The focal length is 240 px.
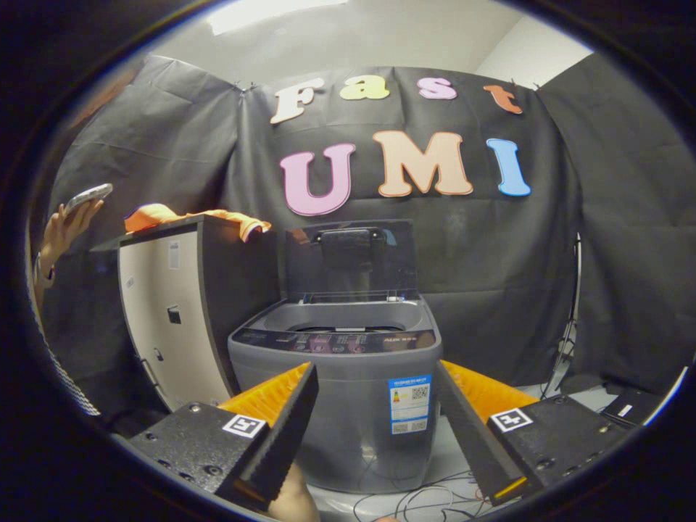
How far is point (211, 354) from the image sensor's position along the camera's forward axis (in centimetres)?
36.1

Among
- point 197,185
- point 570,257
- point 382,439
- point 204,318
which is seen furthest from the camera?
point 197,185

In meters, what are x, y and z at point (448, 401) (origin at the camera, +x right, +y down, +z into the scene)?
(0.051, 0.086, 0.098)

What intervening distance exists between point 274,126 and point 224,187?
0.39m

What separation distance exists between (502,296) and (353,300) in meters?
0.53

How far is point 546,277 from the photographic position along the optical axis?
2.173 feet

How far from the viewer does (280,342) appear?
373 mm

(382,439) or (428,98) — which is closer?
(382,439)

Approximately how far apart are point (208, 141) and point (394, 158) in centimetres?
83.2

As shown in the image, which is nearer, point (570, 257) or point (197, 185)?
point (570, 257)

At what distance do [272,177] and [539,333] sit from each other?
1297 millimetres

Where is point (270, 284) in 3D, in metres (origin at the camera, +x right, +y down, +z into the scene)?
(-0.214, 0.071, 0.623)

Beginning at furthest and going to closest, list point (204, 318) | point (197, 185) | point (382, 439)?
point (197, 185), point (204, 318), point (382, 439)

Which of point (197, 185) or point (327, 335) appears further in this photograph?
point (197, 185)

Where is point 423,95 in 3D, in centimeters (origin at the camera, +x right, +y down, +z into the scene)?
(28.7, -82.7, 74.2)

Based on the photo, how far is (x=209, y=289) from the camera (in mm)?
373

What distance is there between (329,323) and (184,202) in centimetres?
78.7

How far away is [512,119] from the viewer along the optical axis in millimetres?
664

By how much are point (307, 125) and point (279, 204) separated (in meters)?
0.42

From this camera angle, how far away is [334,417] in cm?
29.3

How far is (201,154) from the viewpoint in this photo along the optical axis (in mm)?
786

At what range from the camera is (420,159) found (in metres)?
0.74

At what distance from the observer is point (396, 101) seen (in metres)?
0.77
